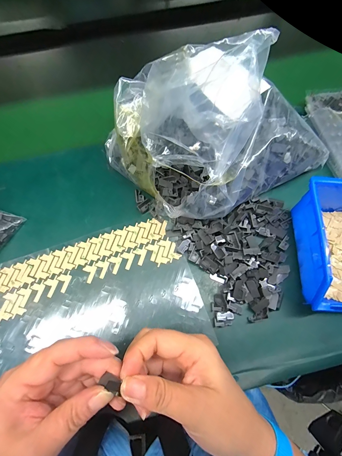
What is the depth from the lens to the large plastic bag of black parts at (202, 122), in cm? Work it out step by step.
Edge pixels: (113, 168), (284, 97)
Real size across the line of sight: about 22.4 cm
Size in the image = sqrt((284 - 113)^2 + (168 - 97)^2) = 185 px
Focal length: about 240 px
Distance = focal length * real size / size in the image = 240 * 22.4 / 185 = 29.1 cm
